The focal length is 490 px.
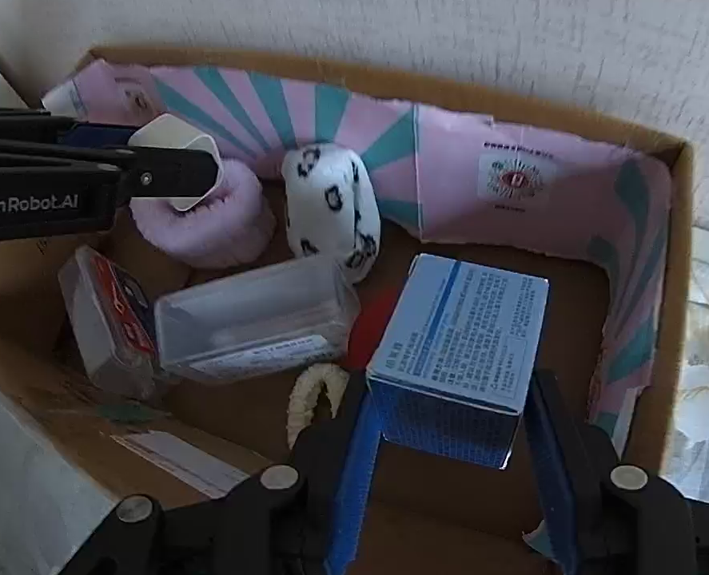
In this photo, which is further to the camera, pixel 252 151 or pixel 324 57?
pixel 252 151

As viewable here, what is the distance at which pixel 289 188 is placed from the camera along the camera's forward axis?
0.675 feet

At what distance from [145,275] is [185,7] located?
5.96 inches

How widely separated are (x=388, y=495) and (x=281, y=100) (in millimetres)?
177

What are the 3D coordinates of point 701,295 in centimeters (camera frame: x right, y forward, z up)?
(16.7, 19.5, -0.6)

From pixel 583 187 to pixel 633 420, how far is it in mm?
93

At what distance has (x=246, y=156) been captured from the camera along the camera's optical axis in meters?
0.255

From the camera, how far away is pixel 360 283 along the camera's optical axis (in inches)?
9.50

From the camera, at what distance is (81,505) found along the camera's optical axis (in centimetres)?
23.8

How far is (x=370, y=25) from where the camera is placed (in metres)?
0.166

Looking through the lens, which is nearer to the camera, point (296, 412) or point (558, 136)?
point (558, 136)

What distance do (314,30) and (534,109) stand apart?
0.311ft

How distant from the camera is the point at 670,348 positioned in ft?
0.360

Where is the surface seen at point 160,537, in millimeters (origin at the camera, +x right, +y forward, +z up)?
(-34, 71, -42)

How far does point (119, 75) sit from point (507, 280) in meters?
0.247

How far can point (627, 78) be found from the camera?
5.32 inches

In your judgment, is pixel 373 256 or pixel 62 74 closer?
pixel 373 256

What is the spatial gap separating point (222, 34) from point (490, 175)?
140mm

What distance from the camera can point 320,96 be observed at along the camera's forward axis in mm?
189

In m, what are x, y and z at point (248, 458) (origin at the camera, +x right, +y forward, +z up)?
(-0.048, 0.203, -0.074)

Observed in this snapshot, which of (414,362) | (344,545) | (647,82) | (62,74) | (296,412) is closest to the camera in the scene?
(344,545)

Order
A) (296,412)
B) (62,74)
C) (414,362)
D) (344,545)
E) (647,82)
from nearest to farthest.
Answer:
(344,545) → (414,362) → (647,82) → (296,412) → (62,74)

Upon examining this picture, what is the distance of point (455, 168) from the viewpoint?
18.5cm
